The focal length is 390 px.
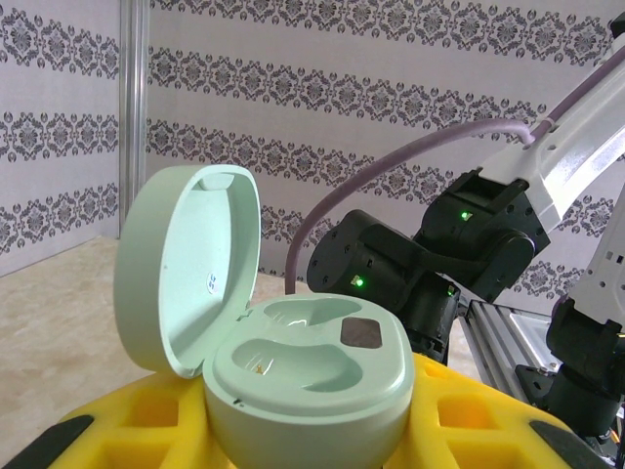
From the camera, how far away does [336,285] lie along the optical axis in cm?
26.2

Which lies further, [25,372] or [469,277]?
[25,372]

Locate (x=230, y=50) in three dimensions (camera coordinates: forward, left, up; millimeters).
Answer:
(705, 138, 346)

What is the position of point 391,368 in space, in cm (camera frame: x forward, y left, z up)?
(7.5, -1.7, -2.6)

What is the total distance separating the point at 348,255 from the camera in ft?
0.863

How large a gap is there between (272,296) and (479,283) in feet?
1.379

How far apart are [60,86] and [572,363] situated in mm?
798

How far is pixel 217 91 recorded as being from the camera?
2.403 ft

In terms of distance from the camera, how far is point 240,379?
0.240 ft

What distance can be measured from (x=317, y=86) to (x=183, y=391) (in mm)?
689

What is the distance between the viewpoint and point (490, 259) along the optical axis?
267 mm

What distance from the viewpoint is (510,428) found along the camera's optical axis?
0.216 feet

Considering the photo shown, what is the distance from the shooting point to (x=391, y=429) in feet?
0.228

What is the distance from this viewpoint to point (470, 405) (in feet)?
0.248

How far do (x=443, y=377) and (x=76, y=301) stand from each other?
0.581 meters

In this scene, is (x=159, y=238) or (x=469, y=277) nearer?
(x=159, y=238)

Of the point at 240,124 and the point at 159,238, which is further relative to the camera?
the point at 240,124

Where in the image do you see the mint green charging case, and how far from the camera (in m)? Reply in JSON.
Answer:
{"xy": [309, 366], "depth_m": 0.081}
